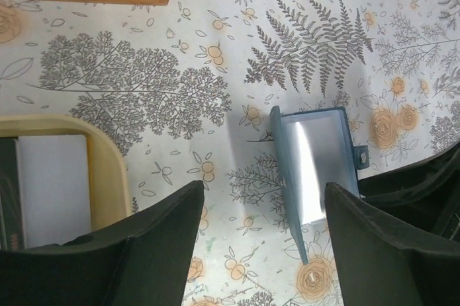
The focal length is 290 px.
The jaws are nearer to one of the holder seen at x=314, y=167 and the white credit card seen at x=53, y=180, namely the holder.
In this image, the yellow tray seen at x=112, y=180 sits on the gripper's left.
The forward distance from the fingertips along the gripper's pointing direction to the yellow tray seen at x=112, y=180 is 2.6 cm.
